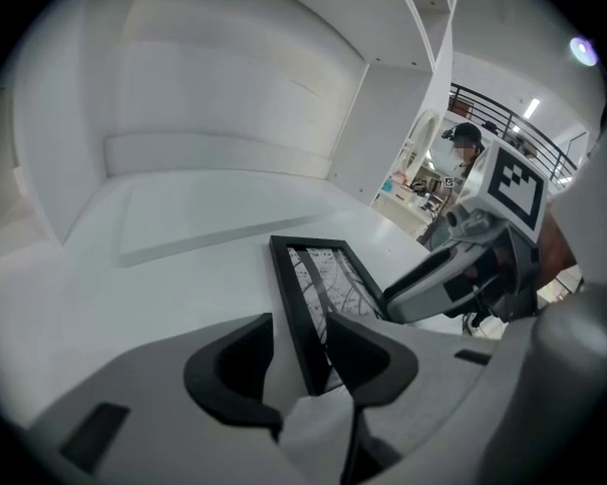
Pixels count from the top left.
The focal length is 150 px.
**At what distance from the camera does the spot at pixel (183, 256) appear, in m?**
Maybe 0.128 m.

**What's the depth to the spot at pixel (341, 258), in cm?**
About 19.3 cm.

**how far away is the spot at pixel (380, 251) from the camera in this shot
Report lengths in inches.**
That's 10.8 in.

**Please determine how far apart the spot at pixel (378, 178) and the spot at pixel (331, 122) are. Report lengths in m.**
Approximately 0.266 m.

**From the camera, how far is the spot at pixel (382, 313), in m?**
Roughly 0.138 m.

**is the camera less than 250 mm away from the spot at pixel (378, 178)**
No

